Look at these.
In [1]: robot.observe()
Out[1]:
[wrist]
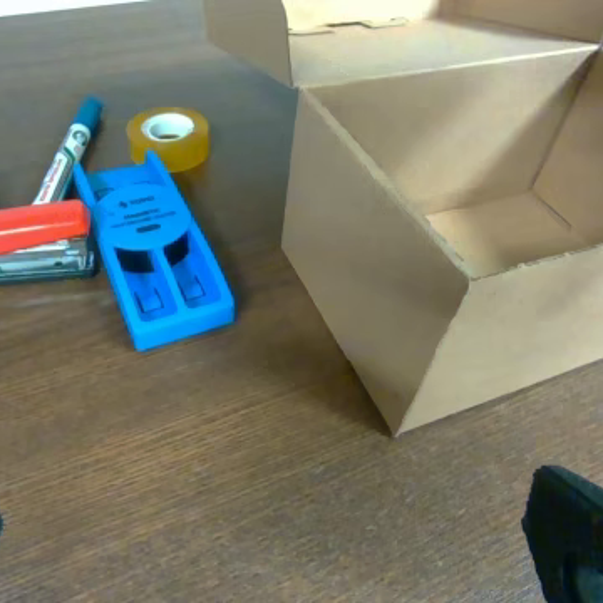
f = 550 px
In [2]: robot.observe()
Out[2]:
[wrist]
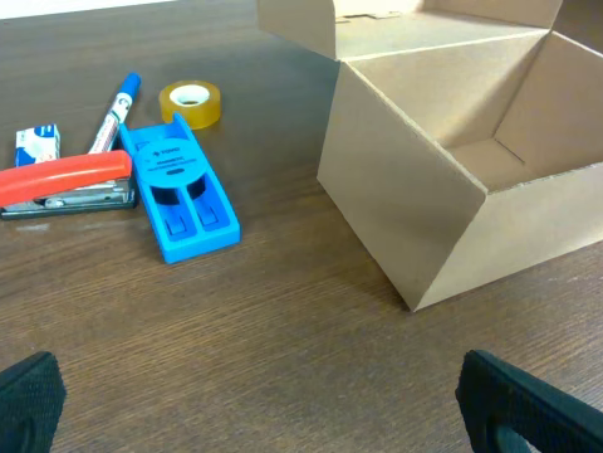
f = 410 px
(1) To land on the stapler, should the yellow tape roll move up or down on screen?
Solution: Down.
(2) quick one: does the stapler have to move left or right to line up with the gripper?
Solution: Right.
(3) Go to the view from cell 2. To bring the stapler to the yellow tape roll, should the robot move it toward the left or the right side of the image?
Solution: Right.
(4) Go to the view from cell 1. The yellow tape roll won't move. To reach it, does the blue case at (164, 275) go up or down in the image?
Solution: Up.
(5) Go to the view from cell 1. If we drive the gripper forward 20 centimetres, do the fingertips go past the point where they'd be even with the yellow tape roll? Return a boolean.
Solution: False
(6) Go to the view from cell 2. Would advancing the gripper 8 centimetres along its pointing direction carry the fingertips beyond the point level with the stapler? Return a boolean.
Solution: False
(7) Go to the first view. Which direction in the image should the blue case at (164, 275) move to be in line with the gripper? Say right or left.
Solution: Right.
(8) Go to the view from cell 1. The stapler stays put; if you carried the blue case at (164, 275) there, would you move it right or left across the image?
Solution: Left.
